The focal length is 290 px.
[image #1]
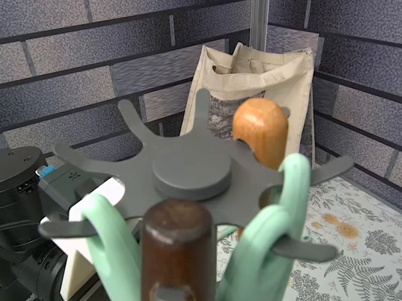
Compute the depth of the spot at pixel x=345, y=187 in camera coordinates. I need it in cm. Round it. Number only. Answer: 72
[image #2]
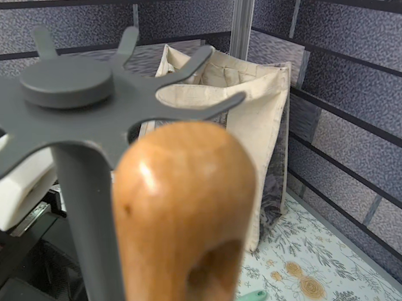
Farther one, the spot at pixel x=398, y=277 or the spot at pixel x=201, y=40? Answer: spot at pixel x=201, y=40
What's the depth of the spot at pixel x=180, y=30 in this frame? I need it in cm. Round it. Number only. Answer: 72
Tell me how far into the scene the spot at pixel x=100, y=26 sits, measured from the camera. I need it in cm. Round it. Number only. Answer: 62
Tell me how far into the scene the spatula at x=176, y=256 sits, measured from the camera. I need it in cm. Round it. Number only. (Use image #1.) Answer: 7
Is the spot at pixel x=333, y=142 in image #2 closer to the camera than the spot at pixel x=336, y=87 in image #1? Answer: Yes.
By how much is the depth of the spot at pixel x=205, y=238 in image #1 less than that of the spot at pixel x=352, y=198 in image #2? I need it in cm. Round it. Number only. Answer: 54
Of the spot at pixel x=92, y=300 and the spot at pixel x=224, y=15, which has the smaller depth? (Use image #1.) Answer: spot at pixel x=92, y=300
